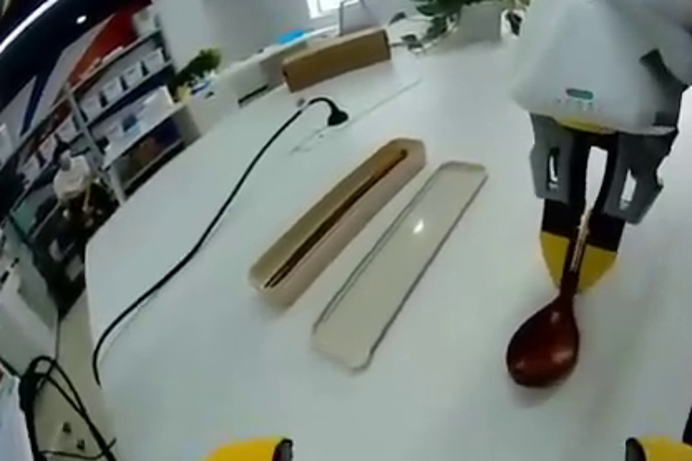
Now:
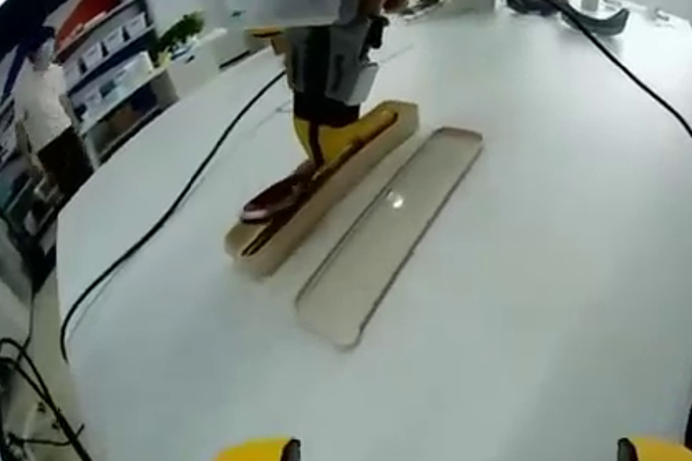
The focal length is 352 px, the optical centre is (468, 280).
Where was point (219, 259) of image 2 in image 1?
[243, 291]
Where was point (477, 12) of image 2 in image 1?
[482, 41]
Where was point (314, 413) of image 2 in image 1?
[324, 430]
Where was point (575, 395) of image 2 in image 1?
[569, 408]
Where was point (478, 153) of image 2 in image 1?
[482, 184]
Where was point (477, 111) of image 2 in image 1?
[481, 144]
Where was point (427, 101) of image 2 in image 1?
[433, 137]
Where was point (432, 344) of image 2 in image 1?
[436, 363]
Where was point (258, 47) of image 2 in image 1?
[274, 82]
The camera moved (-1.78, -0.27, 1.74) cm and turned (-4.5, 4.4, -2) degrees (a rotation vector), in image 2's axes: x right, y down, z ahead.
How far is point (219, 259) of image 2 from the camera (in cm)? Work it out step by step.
In image 1: (243, 291)
Lens distortion: too large to triangulate
Estimated depth: about 25.3 cm
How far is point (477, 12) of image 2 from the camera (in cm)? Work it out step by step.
In image 1: (482, 41)
Lens distortion: too large to triangulate
Estimated depth: about 78.3 cm
